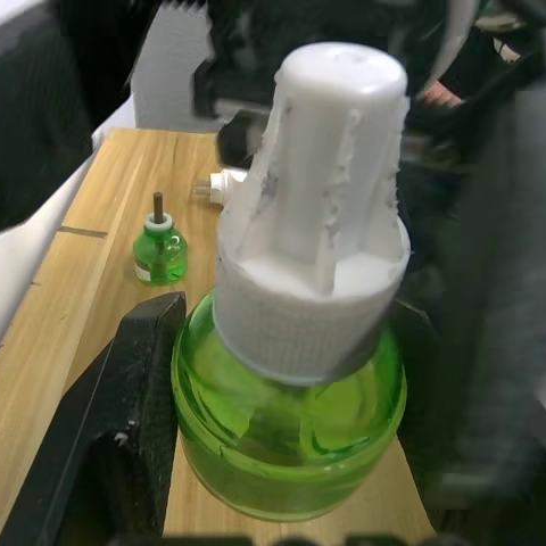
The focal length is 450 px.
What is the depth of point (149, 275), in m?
0.35
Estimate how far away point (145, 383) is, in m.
0.06
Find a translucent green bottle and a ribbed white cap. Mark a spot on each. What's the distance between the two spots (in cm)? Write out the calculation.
Translucent green bottle: pixel (288, 422), depth ≈ 6.6 cm
Ribbed white cap: pixel (328, 216), depth ≈ 5.4 cm
Gap across the image ≈ 2.9 cm
Depth gap = 6.6 - 5.4 = 1.2 cm
Distance = sqrt(gap across the image^2 + depth gap^2) = sqrt(2.9^2 + 1.2^2) = 3.1 cm
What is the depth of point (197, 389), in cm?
7.0
